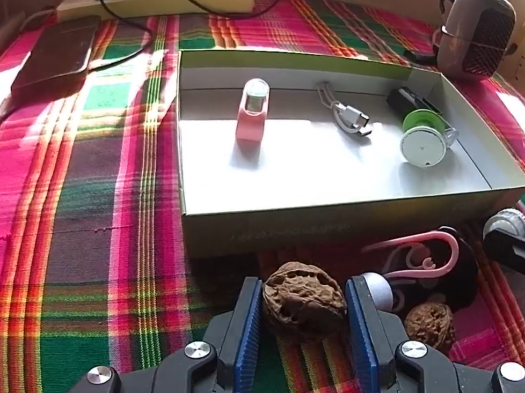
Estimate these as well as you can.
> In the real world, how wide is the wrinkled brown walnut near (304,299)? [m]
0.029 metres
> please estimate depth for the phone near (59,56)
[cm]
22.0 centimetres
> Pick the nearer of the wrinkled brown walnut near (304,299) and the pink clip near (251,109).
the wrinkled brown walnut
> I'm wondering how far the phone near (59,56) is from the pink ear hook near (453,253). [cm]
34.2 centimetres
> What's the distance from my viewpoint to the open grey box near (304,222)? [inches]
6.0 inches
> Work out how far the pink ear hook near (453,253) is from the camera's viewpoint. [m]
0.144 metres
